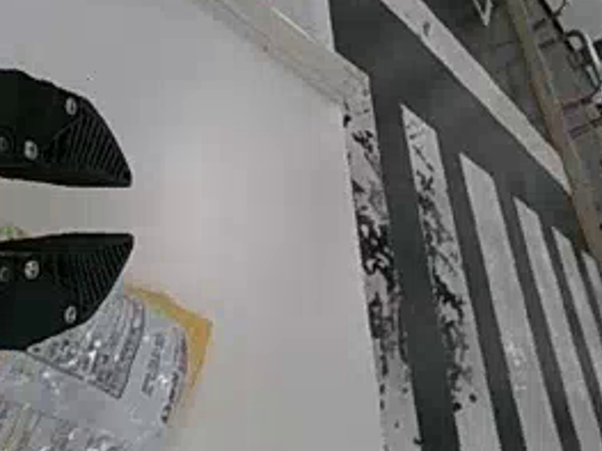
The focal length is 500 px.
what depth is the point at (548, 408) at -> Somewhere near 3.04 metres.
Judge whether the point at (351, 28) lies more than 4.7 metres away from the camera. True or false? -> false
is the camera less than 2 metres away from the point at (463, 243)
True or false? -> false
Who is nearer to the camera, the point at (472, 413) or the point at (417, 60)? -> Should be the point at (472, 413).
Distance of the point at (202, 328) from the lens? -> 0.34 metres, roughly.
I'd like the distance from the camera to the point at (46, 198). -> It's roughly 0.31 metres from the lens.
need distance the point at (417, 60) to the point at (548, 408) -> I'd say 2.33 metres.
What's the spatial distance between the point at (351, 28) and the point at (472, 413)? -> The distance is about 2.02 metres.
